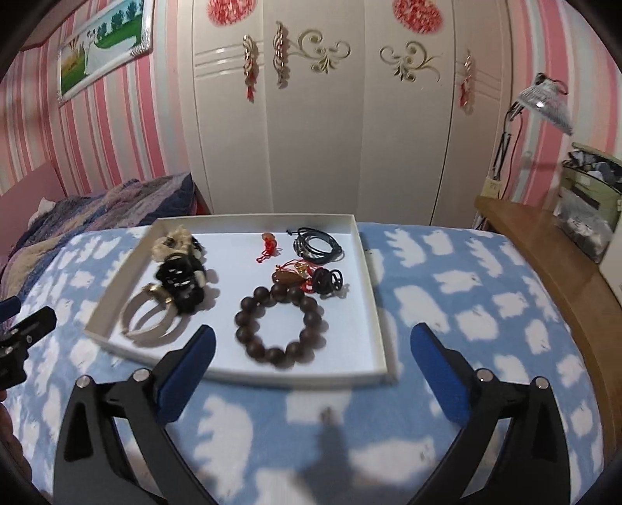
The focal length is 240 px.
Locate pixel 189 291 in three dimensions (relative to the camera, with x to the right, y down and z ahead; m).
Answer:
(-0.140, 0.042, 0.247)

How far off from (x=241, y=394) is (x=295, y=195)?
0.99 meters

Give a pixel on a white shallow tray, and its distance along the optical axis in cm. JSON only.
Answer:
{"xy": [353, 324], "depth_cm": 24.5}

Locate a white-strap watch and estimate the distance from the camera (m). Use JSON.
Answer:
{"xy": [149, 317], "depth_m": 0.239}

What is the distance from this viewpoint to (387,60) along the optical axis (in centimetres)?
69.2

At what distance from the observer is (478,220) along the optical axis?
0.93 metres

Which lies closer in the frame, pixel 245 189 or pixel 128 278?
pixel 128 278

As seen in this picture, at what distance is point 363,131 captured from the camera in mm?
899

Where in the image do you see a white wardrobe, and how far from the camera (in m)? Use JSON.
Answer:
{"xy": [318, 117], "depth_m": 0.864}

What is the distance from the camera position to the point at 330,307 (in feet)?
0.86

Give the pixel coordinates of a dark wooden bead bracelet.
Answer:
(280, 326)

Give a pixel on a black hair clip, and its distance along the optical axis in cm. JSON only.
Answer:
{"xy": [180, 282], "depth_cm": 25.1}

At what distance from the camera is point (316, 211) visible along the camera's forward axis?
44.94 inches

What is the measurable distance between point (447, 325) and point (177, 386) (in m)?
0.27

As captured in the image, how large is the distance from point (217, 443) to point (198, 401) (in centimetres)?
4.5

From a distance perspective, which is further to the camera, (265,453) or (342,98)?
(342,98)

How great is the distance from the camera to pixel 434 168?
96.4cm

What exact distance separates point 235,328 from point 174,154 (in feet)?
5.84

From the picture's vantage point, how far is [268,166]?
1.00 metres

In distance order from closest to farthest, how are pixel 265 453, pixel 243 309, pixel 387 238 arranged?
pixel 265 453 < pixel 243 309 < pixel 387 238

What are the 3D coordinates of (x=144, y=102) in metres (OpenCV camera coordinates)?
(-1.251, -1.146, 1.186)

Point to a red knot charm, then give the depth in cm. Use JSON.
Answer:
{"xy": [268, 247], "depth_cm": 32.6}

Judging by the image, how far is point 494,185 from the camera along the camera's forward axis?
0.77 m
